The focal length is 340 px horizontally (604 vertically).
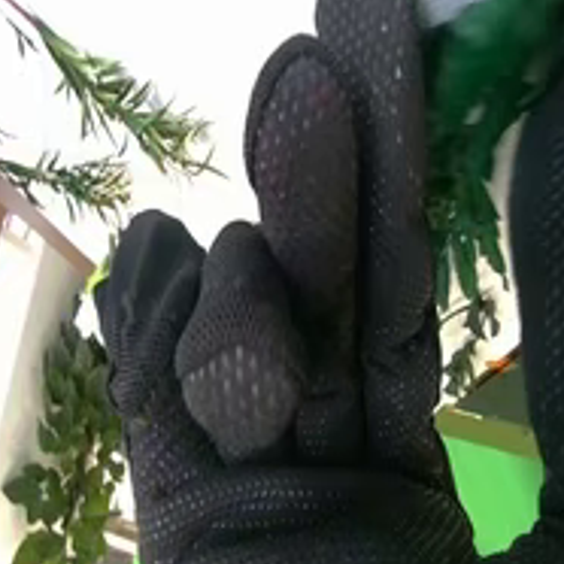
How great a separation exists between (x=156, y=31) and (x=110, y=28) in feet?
0.048

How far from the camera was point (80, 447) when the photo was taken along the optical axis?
8.362 ft

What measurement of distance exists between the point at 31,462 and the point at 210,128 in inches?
119.04

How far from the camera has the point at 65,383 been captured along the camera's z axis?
2532mm

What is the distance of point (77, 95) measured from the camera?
12.9cm

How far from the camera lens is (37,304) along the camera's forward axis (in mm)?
2521

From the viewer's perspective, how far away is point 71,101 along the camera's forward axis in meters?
0.132

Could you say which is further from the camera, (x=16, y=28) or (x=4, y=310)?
(x=4, y=310)

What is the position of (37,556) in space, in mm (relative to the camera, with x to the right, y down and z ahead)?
(-1594, 1011, 2374)

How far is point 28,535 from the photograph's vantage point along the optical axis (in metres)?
2.441

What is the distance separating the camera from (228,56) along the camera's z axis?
109 mm

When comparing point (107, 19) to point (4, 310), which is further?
point (4, 310)

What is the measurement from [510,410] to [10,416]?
114.50 inches

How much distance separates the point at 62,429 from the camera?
98.57 inches

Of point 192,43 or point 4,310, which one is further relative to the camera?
point 4,310

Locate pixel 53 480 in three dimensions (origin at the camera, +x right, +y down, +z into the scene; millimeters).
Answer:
(-1580, 772, 2492)

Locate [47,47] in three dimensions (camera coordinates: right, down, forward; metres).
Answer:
(-0.078, -0.044, 0.119)

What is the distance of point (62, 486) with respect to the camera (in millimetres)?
2520

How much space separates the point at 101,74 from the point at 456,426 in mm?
368

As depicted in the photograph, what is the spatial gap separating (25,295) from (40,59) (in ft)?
9.313

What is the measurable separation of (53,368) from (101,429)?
0.413 meters
